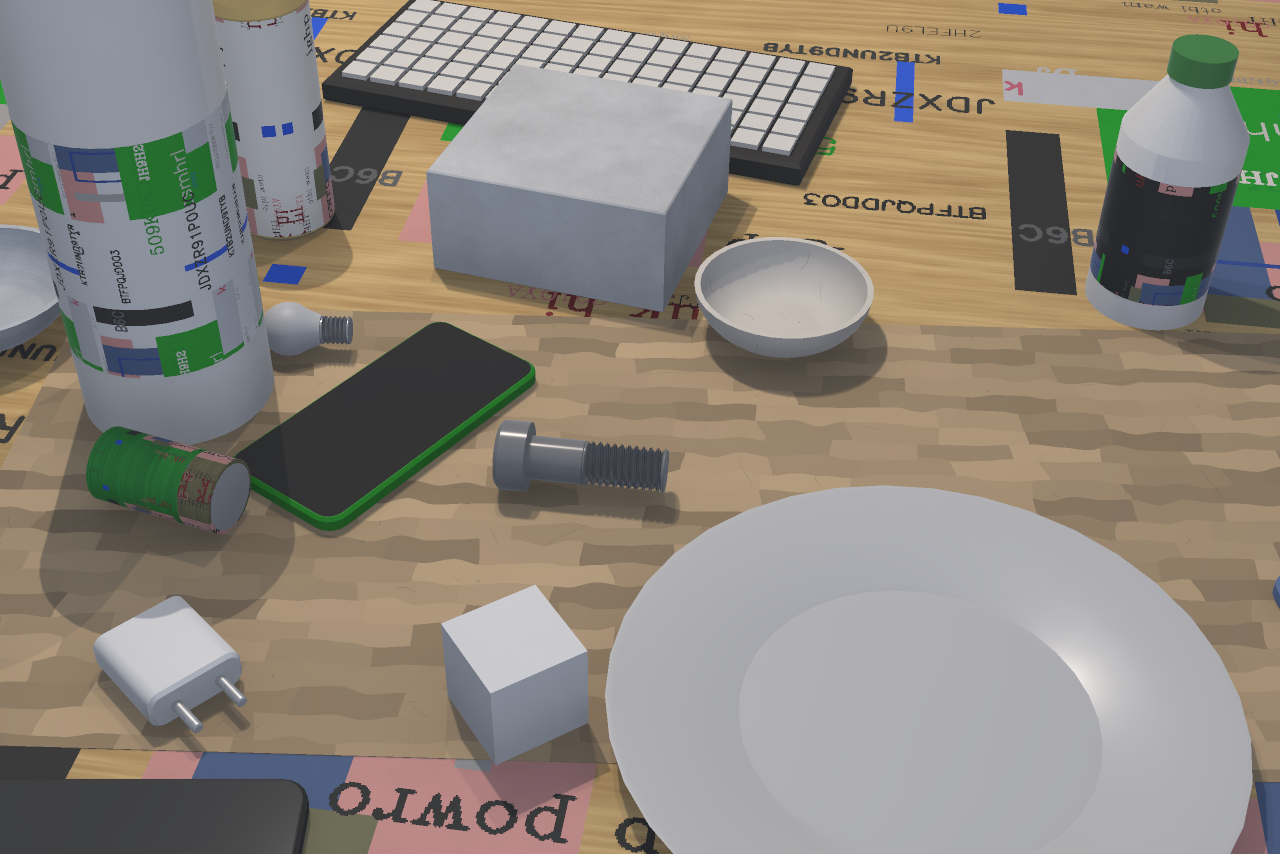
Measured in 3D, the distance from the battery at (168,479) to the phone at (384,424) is 10.5 centimetres.
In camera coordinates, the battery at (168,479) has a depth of 68.8 centimetres.
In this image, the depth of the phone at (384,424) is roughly 75.0 centimetres.
